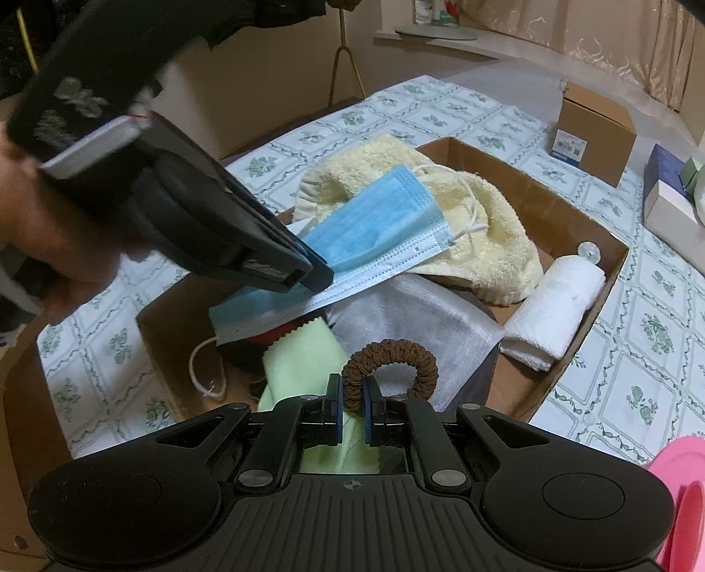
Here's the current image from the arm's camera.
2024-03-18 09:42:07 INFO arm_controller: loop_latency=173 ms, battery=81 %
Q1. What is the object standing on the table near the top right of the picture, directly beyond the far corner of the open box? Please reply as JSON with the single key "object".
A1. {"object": "small brown cardboard box"}

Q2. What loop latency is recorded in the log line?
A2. 173 ms

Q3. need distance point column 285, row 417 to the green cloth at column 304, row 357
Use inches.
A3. 3.9 in

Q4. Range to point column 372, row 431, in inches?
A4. 3.7 in

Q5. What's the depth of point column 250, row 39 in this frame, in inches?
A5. 37.2 in

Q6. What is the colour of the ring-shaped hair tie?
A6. The hair tie is brown.

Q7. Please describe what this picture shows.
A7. The picture shows a black gripper in front of an open cardboard box holding cloths, a face mask and a hair tie on a table with a patterned covering, while a hand holds a black device at the left.

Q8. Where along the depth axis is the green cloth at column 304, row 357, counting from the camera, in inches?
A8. 7.1 in

